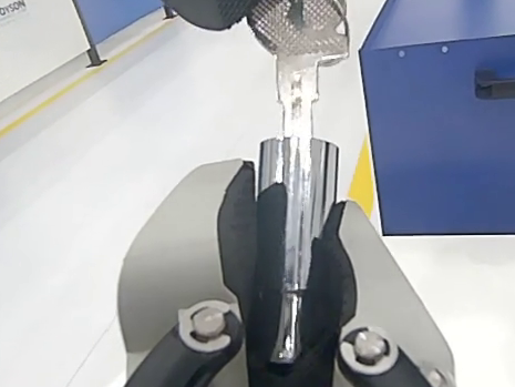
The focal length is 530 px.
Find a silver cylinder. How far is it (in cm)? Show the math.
Pixel: (302, 166)
Endpoints: (298, 139), (298, 354)
Size in pixels = 354 - 139 = 215 px
Physical size ≈ 4.7 cm
Distance = focal length * physical size / size in pixels = 530 * 4.7 / 215 = 11.6 cm
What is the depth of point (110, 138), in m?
2.84
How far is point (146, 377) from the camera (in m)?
0.08
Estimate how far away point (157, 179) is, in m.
2.31
